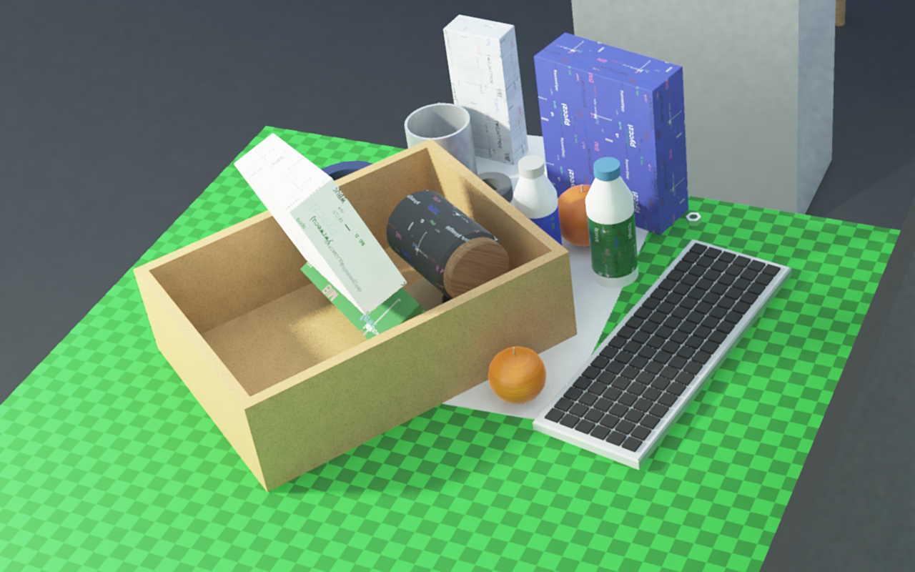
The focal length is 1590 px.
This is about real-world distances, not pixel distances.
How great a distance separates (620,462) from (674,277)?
0.959 feet

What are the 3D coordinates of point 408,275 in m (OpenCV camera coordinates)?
(-0.060, -0.013, 1.946)

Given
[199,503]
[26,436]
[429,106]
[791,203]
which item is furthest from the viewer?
[791,203]

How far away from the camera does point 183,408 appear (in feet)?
5.95

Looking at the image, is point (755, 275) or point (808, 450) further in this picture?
point (755, 275)

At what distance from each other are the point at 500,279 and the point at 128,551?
485 mm

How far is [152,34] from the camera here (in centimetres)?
441.1

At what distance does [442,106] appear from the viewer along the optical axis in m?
2.09

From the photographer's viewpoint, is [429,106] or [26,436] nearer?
[26,436]

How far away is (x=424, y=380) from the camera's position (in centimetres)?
173.0

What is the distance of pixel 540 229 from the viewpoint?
5.868 ft

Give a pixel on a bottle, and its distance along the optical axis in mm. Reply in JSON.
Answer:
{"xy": [611, 227], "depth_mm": 1826}

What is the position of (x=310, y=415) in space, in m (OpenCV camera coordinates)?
(-0.154, 0.136, 1.667)

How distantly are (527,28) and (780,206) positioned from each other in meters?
1.10

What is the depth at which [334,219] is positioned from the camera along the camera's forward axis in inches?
64.80

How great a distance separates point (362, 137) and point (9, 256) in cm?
87.3

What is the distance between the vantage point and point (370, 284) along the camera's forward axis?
168.5 cm

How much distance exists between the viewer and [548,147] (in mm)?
1994
